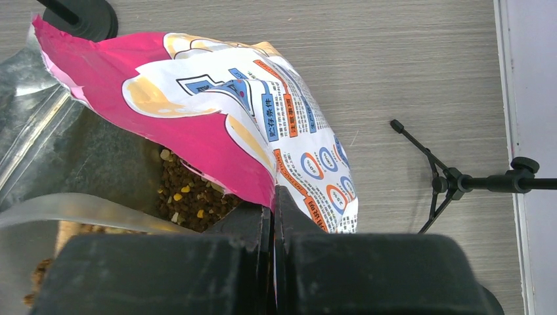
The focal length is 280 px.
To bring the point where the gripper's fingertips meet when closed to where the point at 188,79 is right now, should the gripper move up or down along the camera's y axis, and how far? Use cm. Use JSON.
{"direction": "up", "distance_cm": 5.7}

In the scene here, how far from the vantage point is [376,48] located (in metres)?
0.448

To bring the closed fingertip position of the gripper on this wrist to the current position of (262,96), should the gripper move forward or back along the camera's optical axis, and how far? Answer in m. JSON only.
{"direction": "forward", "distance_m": 0.020}

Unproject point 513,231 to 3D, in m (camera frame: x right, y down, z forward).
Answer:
(0.354, 0.111, 0.426)

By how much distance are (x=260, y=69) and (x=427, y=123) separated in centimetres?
35.3

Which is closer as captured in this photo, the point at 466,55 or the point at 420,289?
the point at 420,289

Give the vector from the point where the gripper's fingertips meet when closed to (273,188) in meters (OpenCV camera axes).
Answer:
(0.000, -0.004, -0.031)

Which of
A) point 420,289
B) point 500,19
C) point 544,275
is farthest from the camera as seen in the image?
point 500,19

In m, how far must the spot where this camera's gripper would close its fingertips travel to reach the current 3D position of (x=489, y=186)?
0.284

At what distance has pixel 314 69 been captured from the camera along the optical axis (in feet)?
1.459

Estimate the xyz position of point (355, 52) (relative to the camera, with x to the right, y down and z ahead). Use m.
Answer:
(0.119, -0.167, 0.447)

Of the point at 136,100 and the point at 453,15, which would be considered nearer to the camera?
the point at 136,100

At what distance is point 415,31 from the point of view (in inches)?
17.73

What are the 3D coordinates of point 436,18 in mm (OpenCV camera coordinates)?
(251, -226, 452)

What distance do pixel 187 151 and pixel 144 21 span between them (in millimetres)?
441

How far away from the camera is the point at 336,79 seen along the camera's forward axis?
1.456ft

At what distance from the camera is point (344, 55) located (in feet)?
1.466

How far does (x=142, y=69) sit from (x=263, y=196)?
88 millimetres

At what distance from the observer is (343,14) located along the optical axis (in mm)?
452

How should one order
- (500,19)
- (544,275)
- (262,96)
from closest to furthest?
1. (262,96)
2. (544,275)
3. (500,19)

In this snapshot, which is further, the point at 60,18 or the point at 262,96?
the point at 60,18

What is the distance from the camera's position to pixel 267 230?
87 millimetres

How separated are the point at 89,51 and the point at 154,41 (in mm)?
34

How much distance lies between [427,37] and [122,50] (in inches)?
18.19

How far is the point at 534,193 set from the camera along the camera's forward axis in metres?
0.427

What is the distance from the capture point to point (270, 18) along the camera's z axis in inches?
17.78

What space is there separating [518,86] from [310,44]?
13.11 inches
